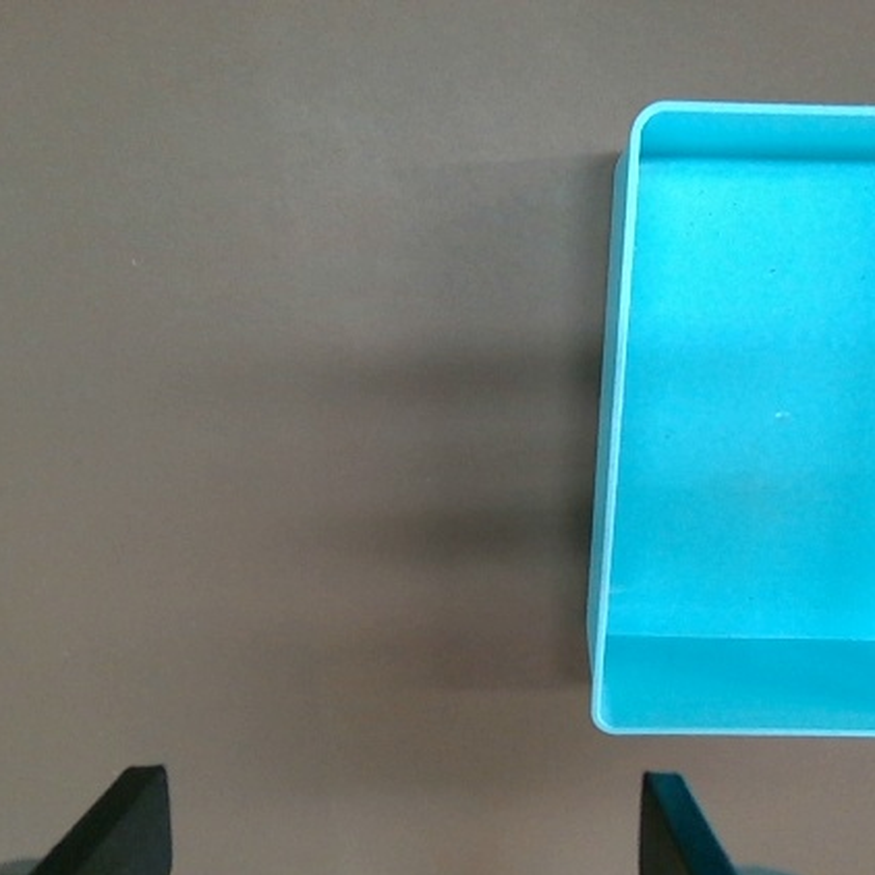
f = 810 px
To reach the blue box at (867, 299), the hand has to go right.
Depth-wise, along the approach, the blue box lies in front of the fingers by 0.322 meters.
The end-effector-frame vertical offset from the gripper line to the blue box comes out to 0.142 meters up.
